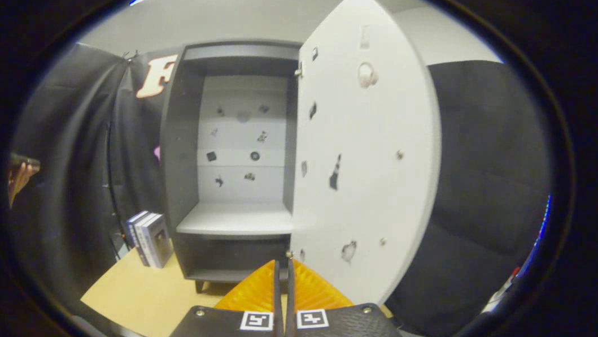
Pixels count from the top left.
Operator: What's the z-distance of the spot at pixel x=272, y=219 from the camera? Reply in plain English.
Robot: Estimated at 55.5 centimetres.
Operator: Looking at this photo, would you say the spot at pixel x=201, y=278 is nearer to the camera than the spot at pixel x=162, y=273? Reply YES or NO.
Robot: YES
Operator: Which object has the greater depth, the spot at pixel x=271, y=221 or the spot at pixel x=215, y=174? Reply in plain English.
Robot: Probably the spot at pixel x=215, y=174.
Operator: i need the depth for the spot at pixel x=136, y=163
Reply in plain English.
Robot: I'd estimate 55.1 centimetres.
